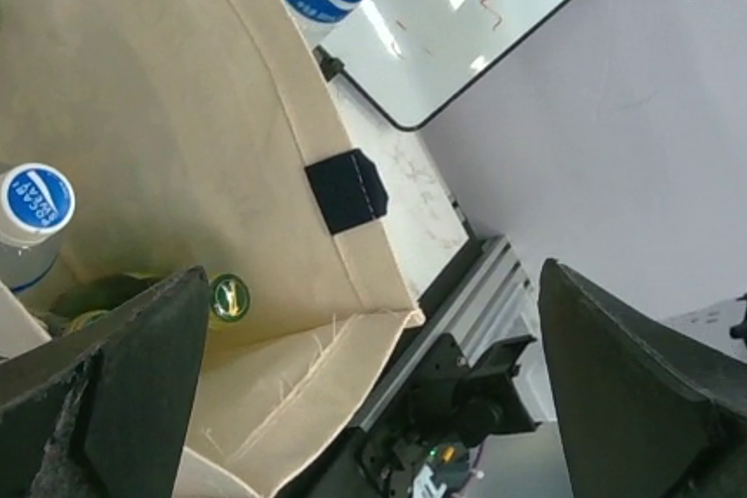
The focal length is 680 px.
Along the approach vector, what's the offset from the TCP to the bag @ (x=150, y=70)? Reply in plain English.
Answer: Along the gripper's pointing direction, the bag @ (x=150, y=70) lies ahead of the fingertips by 21cm.
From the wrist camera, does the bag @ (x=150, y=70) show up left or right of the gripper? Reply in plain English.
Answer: Compared with the jaws, the bag @ (x=150, y=70) is off to the left.
